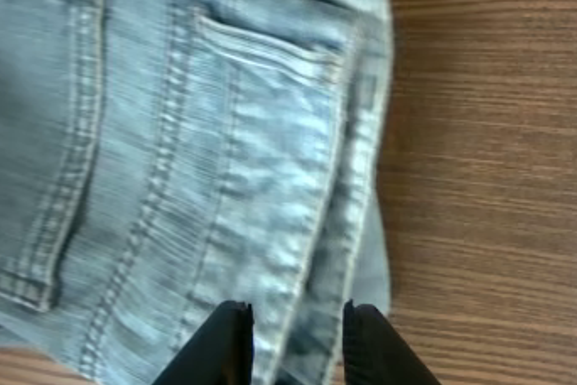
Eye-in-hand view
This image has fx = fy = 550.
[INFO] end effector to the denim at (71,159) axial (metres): 0.141
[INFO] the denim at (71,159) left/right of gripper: left
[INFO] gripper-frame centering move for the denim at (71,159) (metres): 0.101 left, 0.043 down
